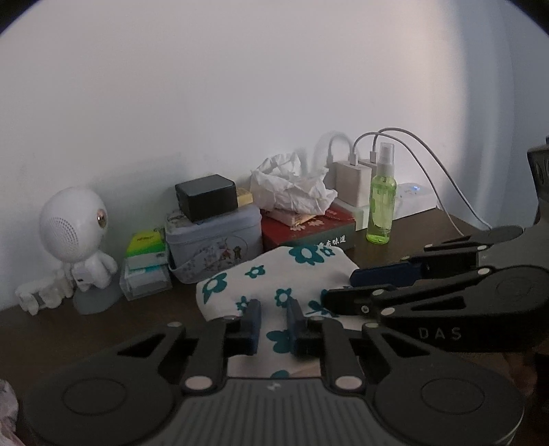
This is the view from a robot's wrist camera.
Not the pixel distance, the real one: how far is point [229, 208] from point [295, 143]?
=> roughly 13.6 centimetres
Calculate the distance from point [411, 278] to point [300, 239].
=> roughly 13.0 centimetres
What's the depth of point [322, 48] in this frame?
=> roughly 26.2 centimetres
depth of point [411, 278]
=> roughly 16.1 centimetres
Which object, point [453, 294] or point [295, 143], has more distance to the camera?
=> point [295, 143]
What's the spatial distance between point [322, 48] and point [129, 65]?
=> roughly 24.5 centimetres
